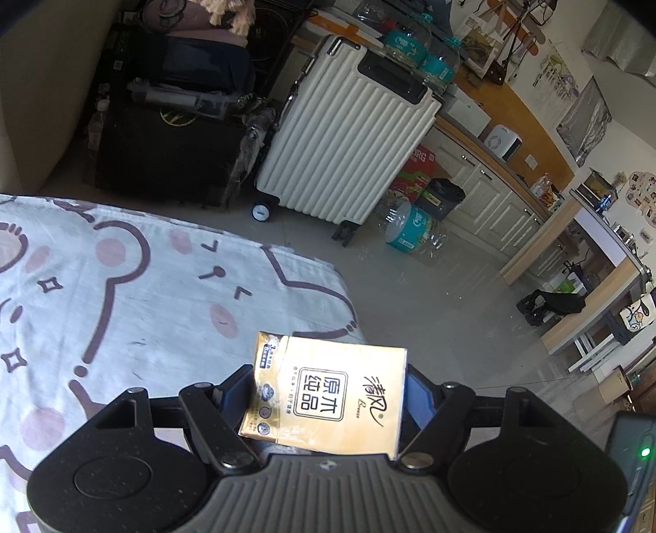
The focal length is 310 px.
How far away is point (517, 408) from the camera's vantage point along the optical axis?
0.245ft

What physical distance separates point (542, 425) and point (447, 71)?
4.669ft

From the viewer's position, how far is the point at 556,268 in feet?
7.047

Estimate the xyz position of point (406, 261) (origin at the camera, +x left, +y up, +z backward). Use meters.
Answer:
(-0.290, 0.141, -1.090)

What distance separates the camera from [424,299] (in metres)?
0.972

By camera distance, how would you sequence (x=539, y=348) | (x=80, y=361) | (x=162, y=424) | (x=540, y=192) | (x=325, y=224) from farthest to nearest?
(x=540, y=192)
(x=539, y=348)
(x=325, y=224)
(x=80, y=361)
(x=162, y=424)

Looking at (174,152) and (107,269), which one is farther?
(174,152)

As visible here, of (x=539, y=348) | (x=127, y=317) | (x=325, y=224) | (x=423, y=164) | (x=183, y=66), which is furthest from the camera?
(x=539, y=348)

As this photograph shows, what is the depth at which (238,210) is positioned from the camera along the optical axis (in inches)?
31.10

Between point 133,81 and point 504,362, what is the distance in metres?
1.462

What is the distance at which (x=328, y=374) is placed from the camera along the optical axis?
0.423 ft

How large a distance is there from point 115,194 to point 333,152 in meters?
0.553

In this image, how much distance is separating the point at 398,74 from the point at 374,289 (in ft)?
1.937

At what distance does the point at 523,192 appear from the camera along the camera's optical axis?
1.494m

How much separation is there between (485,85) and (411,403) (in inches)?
86.59

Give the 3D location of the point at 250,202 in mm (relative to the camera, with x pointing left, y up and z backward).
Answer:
(222, 282, -836)

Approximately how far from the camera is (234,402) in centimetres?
11.1

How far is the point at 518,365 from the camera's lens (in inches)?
42.03

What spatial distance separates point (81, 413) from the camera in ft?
0.624

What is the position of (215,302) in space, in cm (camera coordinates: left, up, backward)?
(13.5, -0.3, -35.2)

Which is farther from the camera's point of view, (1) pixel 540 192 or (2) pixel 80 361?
(1) pixel 540 192

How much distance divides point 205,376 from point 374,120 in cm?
68.6

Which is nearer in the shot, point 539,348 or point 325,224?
point 325,224
